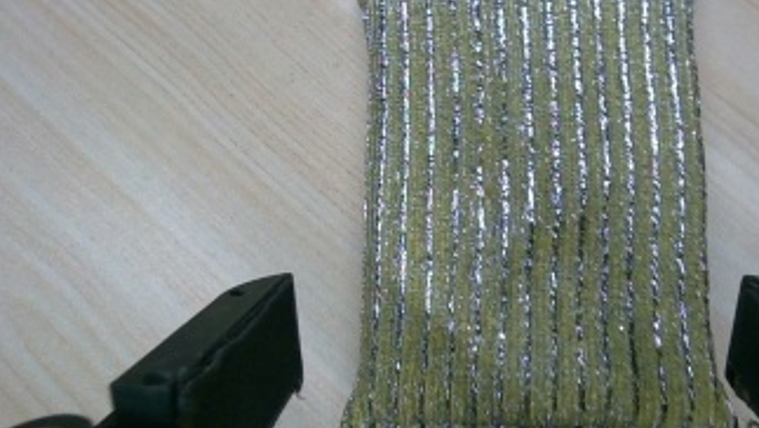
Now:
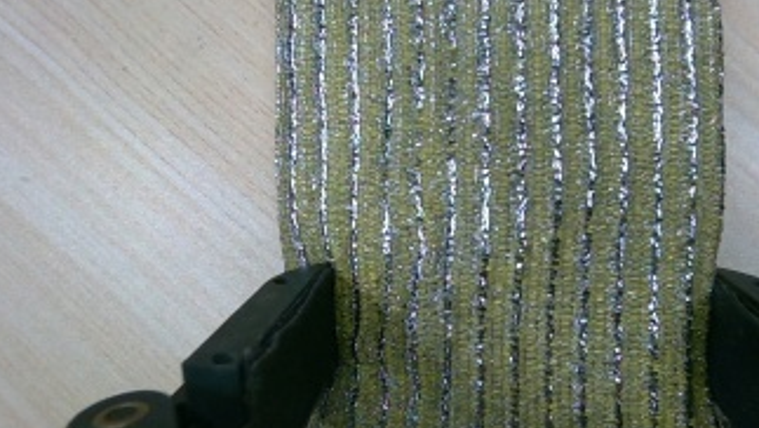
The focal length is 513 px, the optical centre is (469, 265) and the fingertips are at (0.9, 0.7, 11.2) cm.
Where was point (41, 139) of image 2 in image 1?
[161, 147]
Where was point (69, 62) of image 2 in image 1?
[189, 90]
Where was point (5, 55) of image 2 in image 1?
[140, 84]
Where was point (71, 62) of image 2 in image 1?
[190, 90]
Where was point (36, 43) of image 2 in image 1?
[164, 76]
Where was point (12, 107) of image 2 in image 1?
[141, 122]
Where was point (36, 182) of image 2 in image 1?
[154, 179]
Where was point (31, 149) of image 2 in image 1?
[153, 154]
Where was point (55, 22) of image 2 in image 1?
[180, 61]
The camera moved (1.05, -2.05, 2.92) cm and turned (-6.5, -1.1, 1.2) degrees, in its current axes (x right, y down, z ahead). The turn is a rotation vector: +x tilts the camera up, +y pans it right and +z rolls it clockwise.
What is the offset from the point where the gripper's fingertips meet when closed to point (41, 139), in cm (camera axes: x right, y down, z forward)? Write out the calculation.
In image 1: (161, 147)
Lens distortion: small
Corrected for the turn = (161, 147) rotated by (6.5, 1.1, -1.2) degrees = (161, 92)
Parallax in x = 161 - 41 = 120 px
Pixels from centre = 161 - 469 = -308 px
Depth = (focal length * move right - pixels from centre * move ahead) / parallax = (513 * 1.05 - (-308) * 2.92) / 120 = (538.65 - (-899.36)) / 120 = 1438.01 / 120 = 12.0 cm
Right of the camera = (x - centre x) * depth / focal length = (41 - 469) * 12.0 / 513 = -10.0 cm
Down from the camera = (y - centre y) * depth / focal length = (139 - 265) * 12.0 / 513 = -2.9 cm
Offset = (right, down, depth) - fingertips = (-10.0, -2.9, 12.0) - (0.9, 0.7, 11.2) = (-10.9, -3.6, 0.8) cm
Would closing now pinch that exact spot? no
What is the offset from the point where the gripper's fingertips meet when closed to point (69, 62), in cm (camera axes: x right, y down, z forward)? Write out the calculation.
In image 1: (189, 90)
Lens distortion: small
Corrected for the turn = (189, 90) rotated by (6.5, 1.1, -1.2) degrees = (185, 31)
Parallax in x = 185 - 69 = 116 px
Pixels from centre = 185 - 469 = -284 px
Depth = (focal length * move right - pixels from centre * move ahead) / parallax = (513 * 1.05 - (-284) * 2.92) / 116 = (538.65 - (-829.28)) / 116 = 1367.93 / 116 = 11.8 cm
Right of the camera = (x - centre x) * depth / focal length = (69 - 469) * 11.8 / 513 = -9.2 cm
Down from the camera = (y - centre y) * depth / focal length = (62 - 265) * 11.8 / 513 = -4.7 cm
Offset = (right, down, depth) - fingertips = (-9.2, -4.7, 11.8) - (0.9, 0.7, 11.2) = (-10.1, -5.4, 0.6) cm
Would closing now pinch that exact spot? no
